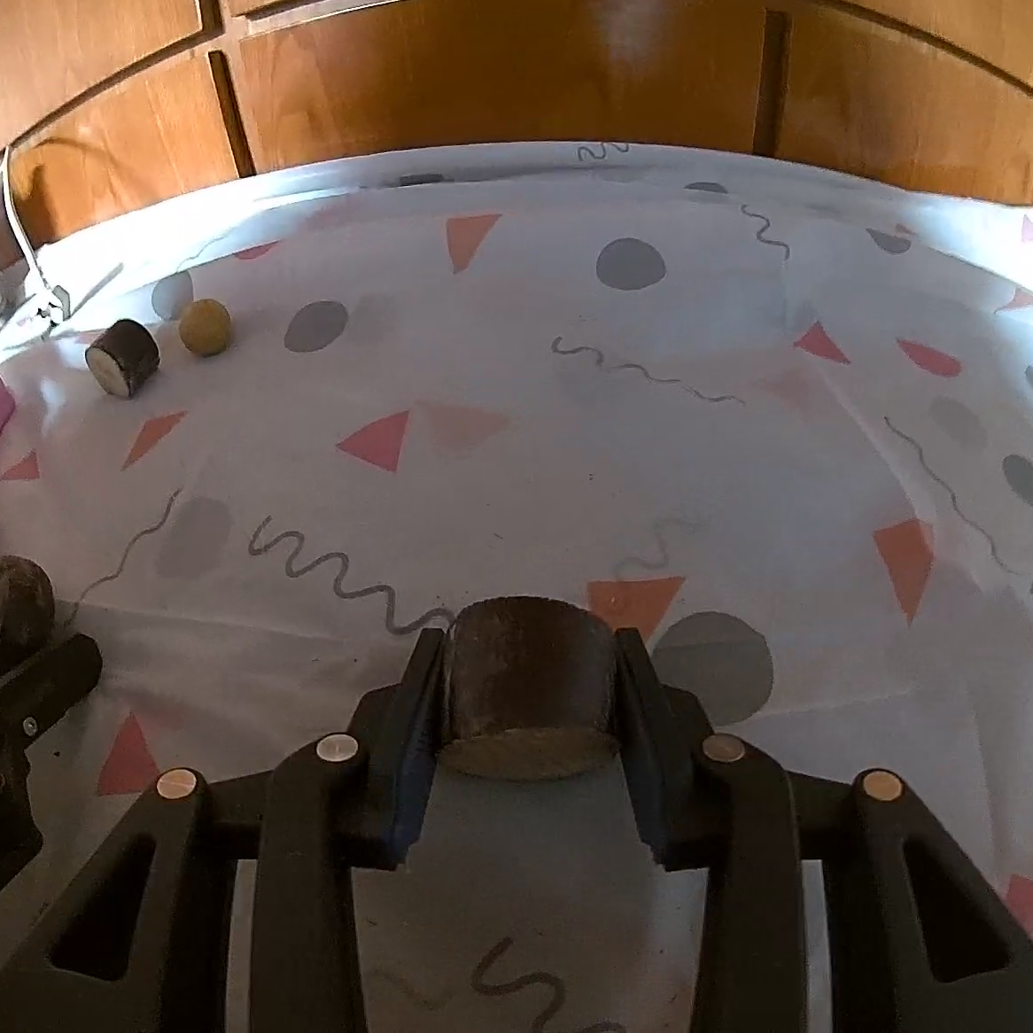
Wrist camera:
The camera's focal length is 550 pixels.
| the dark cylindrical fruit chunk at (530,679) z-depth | 9.2 cm |
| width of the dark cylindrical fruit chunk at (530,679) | 3.1 cm |
